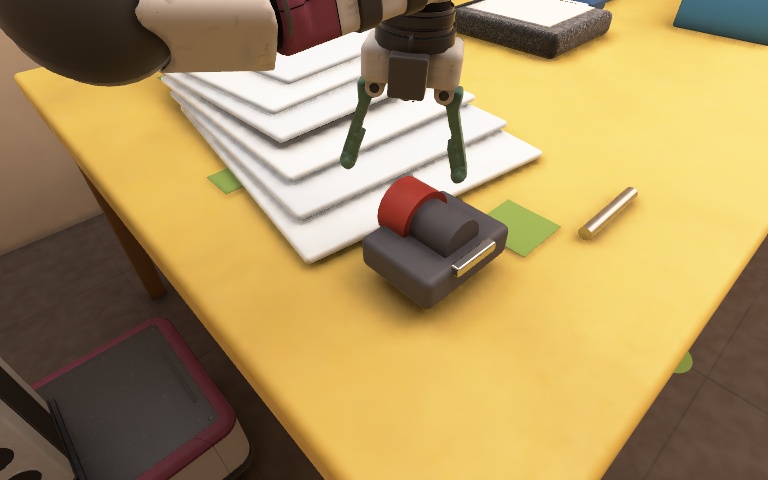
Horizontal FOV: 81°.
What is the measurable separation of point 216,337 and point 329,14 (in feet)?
1.20

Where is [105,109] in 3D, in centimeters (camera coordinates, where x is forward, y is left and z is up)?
(84.9, 52.4, 24.5)

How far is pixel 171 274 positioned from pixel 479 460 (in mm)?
393

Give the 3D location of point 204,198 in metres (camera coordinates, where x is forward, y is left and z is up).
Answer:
(0.629, 0.250, 0.058)

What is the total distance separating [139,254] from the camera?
132.6 cm

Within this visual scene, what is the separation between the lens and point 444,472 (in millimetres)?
351

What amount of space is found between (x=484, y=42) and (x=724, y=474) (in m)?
1.14

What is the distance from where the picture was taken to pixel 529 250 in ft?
1.75

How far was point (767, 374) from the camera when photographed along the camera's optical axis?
120.6 centimetres

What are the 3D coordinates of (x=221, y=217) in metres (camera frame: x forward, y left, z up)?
(0.597, 0.215, 0.030)

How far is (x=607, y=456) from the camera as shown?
0.36 m

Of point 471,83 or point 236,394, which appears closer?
point 471,83

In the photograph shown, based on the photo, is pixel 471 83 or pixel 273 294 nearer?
pixel 273 294

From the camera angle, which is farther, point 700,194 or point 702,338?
point 702,338

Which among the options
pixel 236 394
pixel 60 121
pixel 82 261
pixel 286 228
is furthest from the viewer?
pixel 82 261

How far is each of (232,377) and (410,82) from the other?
108.8cm

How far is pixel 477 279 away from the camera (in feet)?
1.65

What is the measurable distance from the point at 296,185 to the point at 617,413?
438mm

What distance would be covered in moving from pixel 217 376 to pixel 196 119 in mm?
762

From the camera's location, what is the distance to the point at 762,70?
0.93 m

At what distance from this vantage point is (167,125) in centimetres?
79.6

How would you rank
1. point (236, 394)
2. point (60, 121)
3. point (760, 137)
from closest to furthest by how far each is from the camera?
point (760, 137), point (60, 121), point (236, 394)

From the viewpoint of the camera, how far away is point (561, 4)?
110.0 cm
